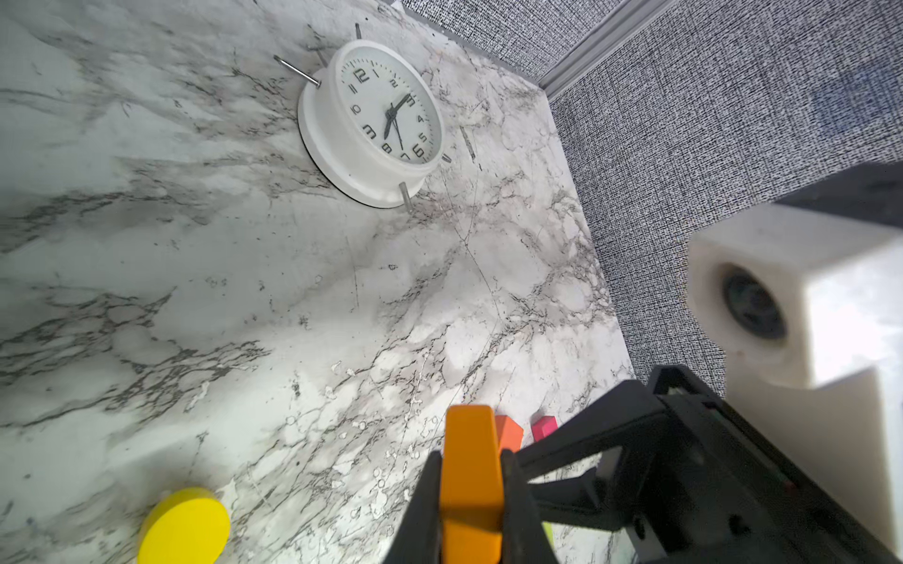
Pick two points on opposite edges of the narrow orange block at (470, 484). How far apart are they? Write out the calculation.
Physical size ≈ 1.5 cm
Edge pixels: (440, 484), (502, 484)
Size in the image = 502 - 440 = 62 px
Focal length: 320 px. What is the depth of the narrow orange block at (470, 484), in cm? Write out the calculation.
Distance = focal length · physical size / size in the image = 320 · 1.5 / 62 = 7.7 cm
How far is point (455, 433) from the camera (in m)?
0.09
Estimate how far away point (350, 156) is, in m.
0.23
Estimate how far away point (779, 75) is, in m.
0.46
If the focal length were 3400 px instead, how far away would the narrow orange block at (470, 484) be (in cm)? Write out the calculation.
Distance = focal length · physical size / size in the image = 3400 · 1.5 / 62 = 82.3 cm
